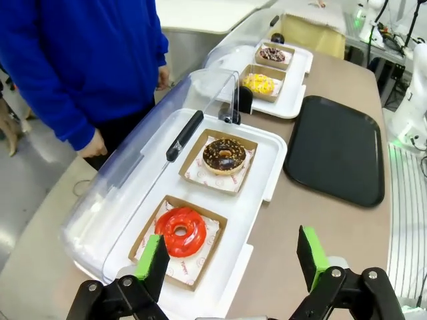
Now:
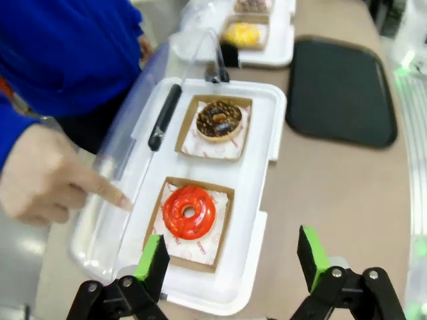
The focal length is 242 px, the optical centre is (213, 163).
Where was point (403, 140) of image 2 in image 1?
[388, 204]
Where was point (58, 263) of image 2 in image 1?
[26, 259]
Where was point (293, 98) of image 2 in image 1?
[293, 149]
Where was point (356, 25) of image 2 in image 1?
[363, 94]
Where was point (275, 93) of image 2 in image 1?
[278, 142]
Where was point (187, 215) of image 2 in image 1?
[178, 234]
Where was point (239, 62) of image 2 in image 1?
[251, 109]
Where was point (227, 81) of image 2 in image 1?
[238, 123]
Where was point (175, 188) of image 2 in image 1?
[171, 207]
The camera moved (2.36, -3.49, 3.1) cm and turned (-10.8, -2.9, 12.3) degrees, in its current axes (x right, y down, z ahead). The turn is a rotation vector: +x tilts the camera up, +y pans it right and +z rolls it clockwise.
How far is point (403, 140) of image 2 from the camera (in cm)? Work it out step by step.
Same point in image 1: (388, 204)
Lens distortion: too large to triangulate
Depth by eye ≈ 41.8 cm
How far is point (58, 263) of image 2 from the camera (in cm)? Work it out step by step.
Same point in image 1: (26, 259)
Lens distortion: too large to triangulate
Depth by eye ≈ 126.4 cm
